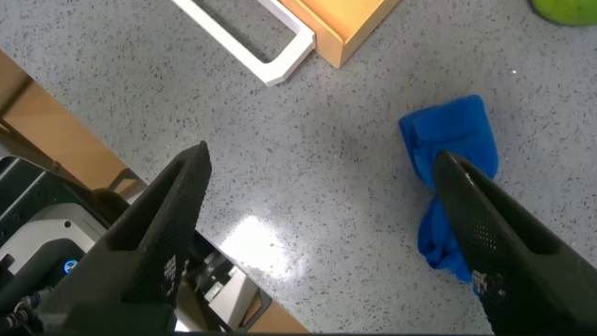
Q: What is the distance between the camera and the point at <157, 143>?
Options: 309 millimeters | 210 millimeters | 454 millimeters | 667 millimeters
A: 309 millimeters
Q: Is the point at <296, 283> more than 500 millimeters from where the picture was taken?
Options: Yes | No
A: No
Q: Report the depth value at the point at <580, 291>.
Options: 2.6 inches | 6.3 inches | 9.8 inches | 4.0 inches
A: 2.6 inches
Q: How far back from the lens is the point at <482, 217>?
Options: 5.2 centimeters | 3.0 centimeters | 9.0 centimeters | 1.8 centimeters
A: 9.0 centimeters
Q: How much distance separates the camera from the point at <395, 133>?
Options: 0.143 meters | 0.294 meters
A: 0.294 meters
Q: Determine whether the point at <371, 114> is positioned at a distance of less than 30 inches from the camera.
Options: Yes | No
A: Yes
